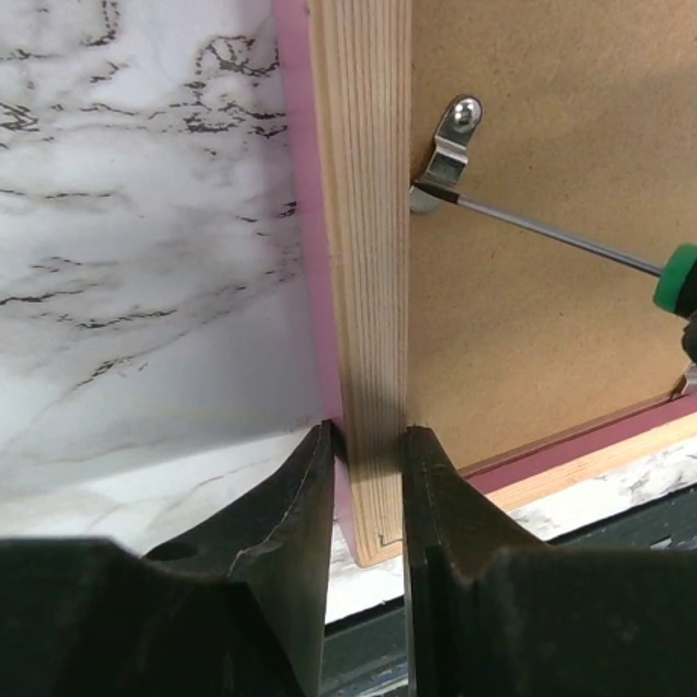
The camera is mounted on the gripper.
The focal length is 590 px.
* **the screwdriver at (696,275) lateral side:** Right.
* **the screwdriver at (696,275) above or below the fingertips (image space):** Above.
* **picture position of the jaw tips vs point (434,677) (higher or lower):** Higher.
